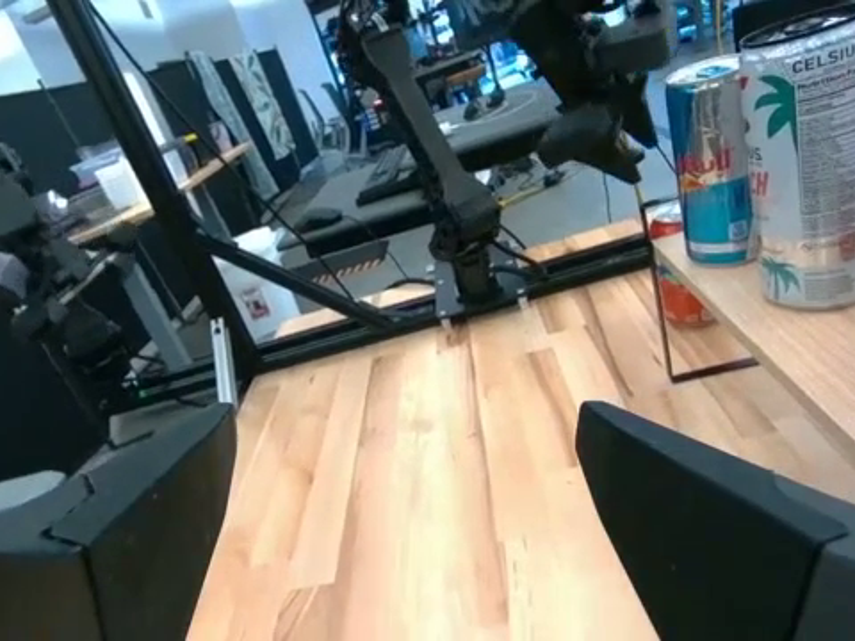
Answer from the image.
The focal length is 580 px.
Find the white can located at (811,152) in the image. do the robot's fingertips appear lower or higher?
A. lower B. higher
A.
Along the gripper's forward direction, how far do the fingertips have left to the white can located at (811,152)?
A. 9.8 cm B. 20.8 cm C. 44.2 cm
B.
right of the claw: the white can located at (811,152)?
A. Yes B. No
A.
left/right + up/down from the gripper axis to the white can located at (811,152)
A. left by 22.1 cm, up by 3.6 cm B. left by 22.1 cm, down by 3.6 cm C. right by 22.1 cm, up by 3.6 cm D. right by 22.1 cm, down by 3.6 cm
C.
